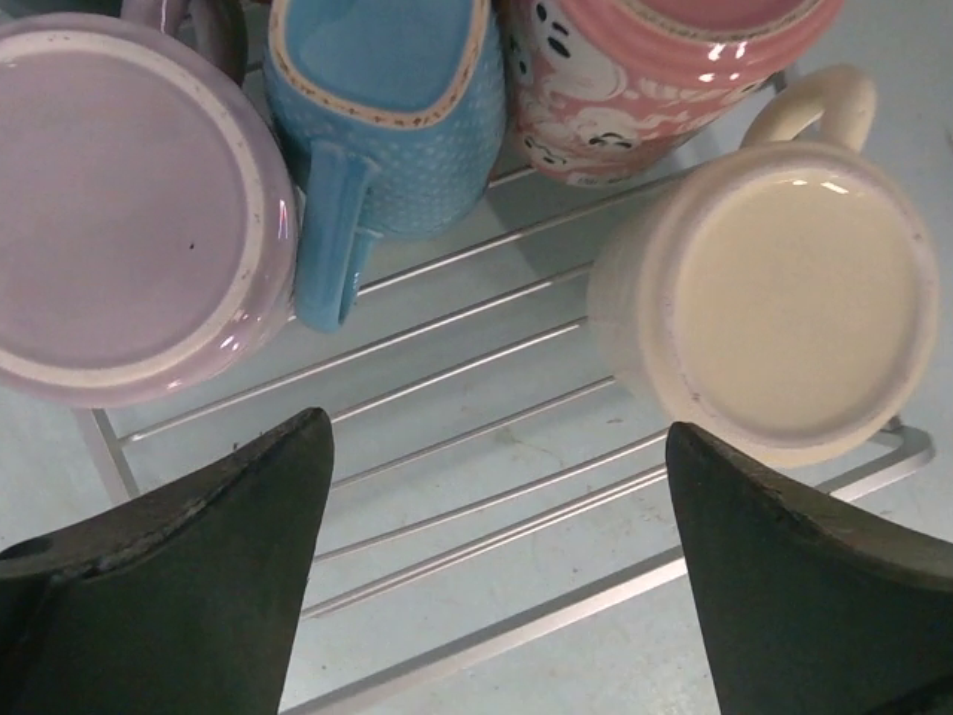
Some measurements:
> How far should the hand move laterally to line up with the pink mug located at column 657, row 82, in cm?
right by 4.1 centimetres
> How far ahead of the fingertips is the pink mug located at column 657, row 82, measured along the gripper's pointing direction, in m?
approximately 0.075 metres
